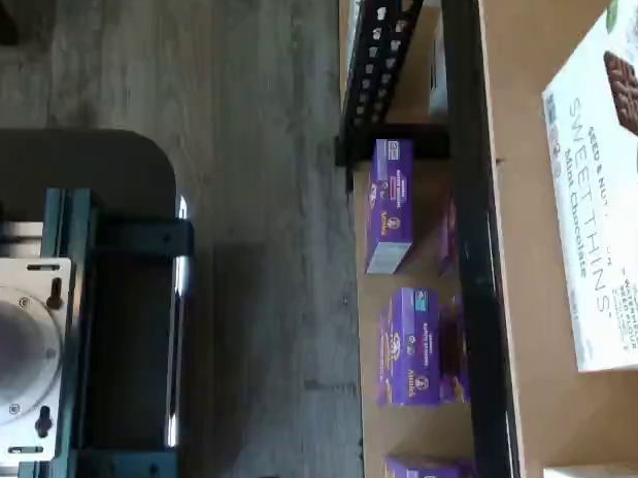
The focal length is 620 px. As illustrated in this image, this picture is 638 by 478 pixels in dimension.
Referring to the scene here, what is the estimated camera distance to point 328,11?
1.149 m

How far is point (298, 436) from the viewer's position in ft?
3.137

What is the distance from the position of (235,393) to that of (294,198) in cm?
33.1

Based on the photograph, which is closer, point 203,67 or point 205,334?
point 205,334

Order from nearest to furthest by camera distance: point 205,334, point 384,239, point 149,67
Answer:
point 384,239, point 205,334, point 149,67

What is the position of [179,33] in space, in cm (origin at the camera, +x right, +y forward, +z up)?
(-25.0, 113.5, 36.9)

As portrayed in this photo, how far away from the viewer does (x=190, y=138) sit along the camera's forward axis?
3.539 feet

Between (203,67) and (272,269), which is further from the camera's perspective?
(203,67)

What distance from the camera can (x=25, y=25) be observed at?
3.741ft

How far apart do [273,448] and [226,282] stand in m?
0.270

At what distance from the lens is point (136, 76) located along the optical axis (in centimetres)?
111.0

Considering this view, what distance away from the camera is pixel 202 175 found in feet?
3.480

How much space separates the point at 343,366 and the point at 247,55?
1.883ft

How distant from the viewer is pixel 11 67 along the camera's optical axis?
1.116 metres

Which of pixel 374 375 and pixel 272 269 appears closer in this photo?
pixel 374 375

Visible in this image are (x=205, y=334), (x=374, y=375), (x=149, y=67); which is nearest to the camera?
(x=374, y=375)

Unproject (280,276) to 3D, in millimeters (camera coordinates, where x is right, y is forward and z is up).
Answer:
(-63, 1017, -62)

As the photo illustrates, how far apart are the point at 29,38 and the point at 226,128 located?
1.298 feet

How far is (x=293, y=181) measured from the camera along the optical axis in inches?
41.63

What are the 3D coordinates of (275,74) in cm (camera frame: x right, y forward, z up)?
(-7.7, 111.4, 29.2)

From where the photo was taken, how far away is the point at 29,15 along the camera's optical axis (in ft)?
3.761

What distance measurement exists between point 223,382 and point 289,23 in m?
0.646

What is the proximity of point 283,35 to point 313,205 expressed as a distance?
0.328m
